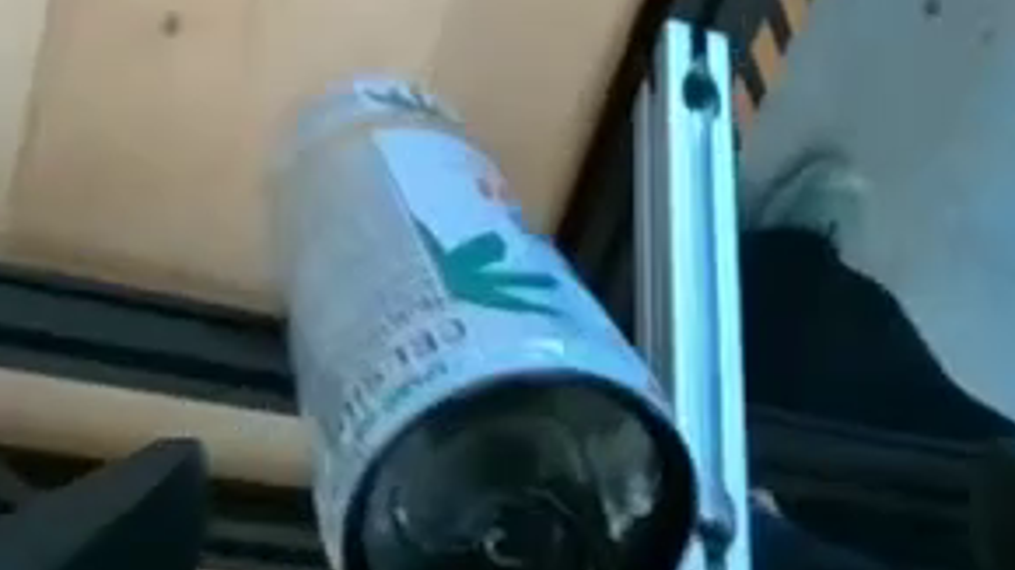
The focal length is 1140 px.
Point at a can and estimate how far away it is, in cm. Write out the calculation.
Location: (509, 491)
Edge pixels: (316, 439), (592, 302)
Apparent size = √((592 - 316)² + (439 - 302)²) = 308 px
Actual size ≈ 5.1 cm
Depth = focal length × actual size / apparent size = 1140 × 5.1 / 308 = 18.9 cm
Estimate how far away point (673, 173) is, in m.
0.302
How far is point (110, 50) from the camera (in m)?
0.283
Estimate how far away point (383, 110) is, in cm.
27.4
